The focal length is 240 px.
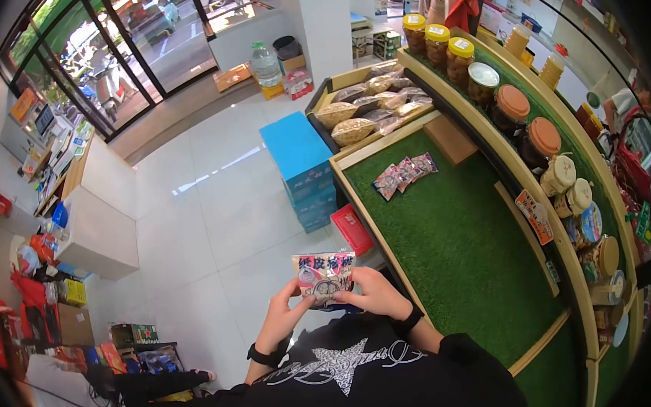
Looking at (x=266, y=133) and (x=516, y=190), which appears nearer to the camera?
(x=516, y=190)

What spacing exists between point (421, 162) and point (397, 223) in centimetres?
26.6

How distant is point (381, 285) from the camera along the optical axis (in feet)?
1.183

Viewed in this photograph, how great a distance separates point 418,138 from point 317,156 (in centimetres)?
45.9

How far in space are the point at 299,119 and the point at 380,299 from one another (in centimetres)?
96.1

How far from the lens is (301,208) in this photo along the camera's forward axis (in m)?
1.184

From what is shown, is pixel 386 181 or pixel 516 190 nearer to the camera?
pixel 516 190

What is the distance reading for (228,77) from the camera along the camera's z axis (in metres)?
2.519

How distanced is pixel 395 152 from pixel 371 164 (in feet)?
0.390

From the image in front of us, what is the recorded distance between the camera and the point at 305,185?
3.460 feet

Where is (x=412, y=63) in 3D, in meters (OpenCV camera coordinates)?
(0.279, -0.433, 0.604)

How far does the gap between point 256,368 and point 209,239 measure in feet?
4.595

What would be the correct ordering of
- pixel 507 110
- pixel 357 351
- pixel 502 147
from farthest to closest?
pixel 502 147, pixel 507 110, pixel 357 351

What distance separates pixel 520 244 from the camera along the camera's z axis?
0.764m

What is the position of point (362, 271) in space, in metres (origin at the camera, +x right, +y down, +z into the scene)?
(0.065, 0.117, 0.390)

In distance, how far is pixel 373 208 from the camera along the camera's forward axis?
2.961ft

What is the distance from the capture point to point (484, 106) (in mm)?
486

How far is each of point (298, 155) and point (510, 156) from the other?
81.2 centimetres

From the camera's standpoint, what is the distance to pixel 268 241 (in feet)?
4.957

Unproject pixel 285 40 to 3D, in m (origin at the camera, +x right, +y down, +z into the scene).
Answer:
(-0.341, -1.489, 1.749)

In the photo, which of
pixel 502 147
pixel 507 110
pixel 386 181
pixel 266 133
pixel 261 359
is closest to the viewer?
pixel 261 359

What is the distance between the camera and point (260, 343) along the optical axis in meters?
0.334

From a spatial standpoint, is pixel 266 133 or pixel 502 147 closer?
pixel 502 147
